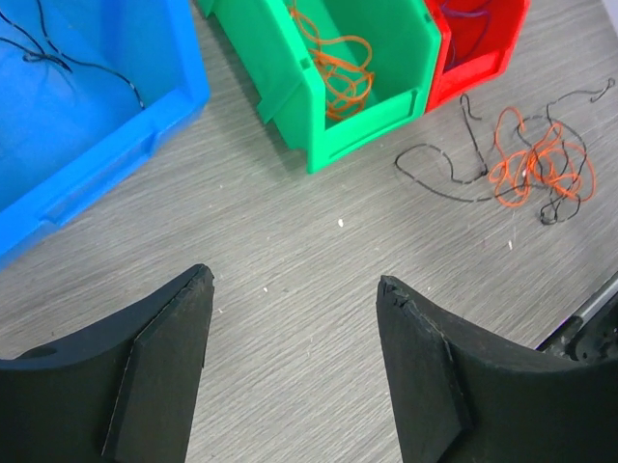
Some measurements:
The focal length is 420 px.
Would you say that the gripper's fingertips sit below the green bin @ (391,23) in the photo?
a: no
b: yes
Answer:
b
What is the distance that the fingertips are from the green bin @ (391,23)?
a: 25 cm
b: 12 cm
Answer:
a
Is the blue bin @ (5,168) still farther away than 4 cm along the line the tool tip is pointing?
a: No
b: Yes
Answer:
b
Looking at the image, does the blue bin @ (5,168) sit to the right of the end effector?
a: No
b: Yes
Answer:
a
